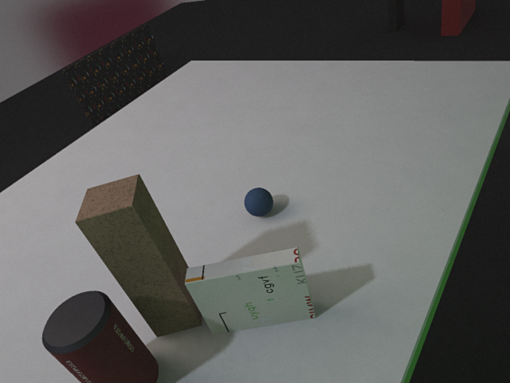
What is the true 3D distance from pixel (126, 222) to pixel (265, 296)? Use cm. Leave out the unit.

16.1

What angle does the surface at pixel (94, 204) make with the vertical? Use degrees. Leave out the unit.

90

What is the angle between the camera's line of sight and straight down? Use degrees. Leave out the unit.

53

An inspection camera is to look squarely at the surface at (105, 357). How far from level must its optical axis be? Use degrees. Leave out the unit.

0

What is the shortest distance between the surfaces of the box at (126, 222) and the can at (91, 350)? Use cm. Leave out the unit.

2.1

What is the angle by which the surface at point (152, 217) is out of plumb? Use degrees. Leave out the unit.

0

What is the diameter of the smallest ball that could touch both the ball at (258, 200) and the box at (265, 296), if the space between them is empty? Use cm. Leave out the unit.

15.2

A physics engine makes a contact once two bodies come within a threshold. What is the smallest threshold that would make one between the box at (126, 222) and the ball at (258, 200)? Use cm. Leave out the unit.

13.3

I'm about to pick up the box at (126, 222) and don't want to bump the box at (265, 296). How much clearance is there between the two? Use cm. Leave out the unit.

1.5

